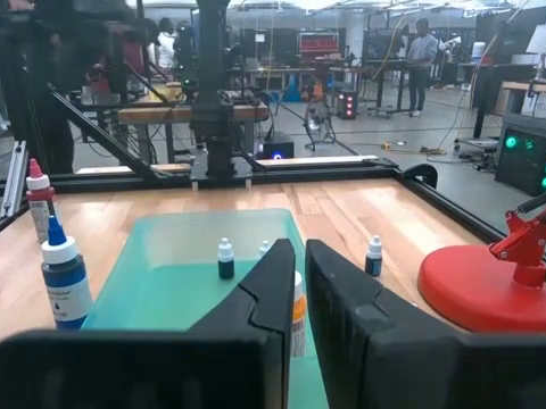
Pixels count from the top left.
### How far apart are the fingertips and the red-capped bottle at [41, 192] (inches)? A rough figure will do.
14

### Is the gap between the fingertips and the tall blue bottle at [64, 266] smaller than 17 inches?
Yes.

